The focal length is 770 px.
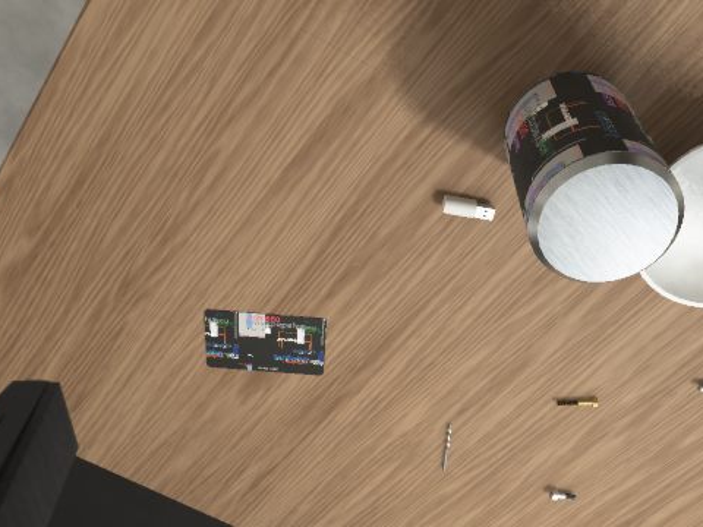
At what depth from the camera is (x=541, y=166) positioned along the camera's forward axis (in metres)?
0.370

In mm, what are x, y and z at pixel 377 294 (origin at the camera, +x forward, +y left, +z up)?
(530, -18, -22)

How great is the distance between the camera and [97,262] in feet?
1.723

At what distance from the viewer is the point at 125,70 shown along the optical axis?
44.7cm

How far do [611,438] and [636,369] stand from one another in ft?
0.239

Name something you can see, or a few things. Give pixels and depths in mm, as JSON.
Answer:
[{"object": "card", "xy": [265, 341], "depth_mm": 557}, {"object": "bolt", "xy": [579, 403], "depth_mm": 573}, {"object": "plug", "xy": [467, 208], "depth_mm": 475}, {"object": "can", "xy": [589, 180], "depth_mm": 350}]

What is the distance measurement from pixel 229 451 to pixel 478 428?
0.657ft

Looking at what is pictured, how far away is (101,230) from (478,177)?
0.806ft

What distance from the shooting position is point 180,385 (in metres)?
0.587

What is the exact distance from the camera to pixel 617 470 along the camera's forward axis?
620 mm

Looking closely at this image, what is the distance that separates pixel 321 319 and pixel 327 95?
166 millimetres

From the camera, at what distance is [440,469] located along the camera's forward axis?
2.059 feet

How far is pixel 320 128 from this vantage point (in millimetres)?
461

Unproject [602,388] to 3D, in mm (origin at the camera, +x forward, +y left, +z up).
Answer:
(570, -188, -94)

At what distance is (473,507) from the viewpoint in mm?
653
